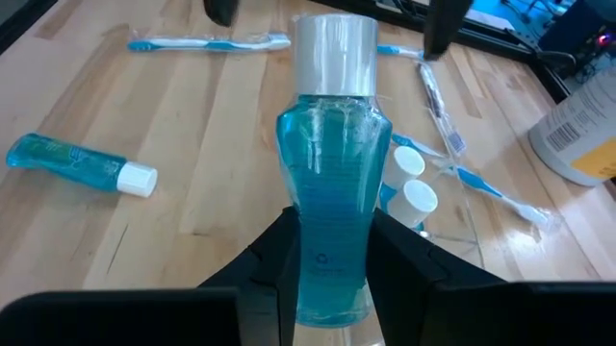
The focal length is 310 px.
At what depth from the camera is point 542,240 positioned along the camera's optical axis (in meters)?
0.325

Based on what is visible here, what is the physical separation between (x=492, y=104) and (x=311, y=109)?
1.567 ft

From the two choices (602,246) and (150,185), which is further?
(602,246)

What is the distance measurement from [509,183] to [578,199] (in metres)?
0.103

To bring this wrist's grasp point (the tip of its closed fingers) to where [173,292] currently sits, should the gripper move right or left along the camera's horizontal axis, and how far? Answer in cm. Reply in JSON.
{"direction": "left", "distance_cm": 2.6}

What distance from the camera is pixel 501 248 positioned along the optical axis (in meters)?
0.304

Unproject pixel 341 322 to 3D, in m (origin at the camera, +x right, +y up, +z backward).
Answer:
(0.011, -0.049, -0.100)

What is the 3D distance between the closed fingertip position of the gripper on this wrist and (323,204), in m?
0.023

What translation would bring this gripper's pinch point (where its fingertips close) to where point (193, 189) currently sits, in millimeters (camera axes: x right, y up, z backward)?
(-101, 3, -143)

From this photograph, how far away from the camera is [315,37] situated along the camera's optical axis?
0.251ft

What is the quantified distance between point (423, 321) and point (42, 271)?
0.229 meters

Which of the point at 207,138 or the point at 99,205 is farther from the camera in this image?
the point at 207,138

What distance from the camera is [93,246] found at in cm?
20.7

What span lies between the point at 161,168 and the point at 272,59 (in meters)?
0.200

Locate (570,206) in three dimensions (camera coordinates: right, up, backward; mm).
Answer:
(317, -44, -373)

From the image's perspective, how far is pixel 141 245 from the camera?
0.709ft

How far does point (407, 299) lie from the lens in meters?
0.068

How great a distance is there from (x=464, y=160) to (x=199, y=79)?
312 mm

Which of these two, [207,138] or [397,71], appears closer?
[207,138]

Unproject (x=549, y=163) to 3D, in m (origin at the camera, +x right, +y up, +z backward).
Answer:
(0.316, 0.008, -0.404)

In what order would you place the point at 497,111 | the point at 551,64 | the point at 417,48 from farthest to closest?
the point at 551,64, the point at 417,48, the point at 497,111

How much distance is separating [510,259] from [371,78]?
0.994 feet

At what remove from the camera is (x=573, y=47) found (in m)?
2.747

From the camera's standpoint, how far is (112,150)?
0.827 ft

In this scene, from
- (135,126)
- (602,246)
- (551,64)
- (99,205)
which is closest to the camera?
(99,205)

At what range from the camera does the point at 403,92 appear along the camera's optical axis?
41.6cm

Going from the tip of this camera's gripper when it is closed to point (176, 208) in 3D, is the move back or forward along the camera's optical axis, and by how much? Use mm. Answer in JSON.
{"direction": "forward", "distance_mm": 130}
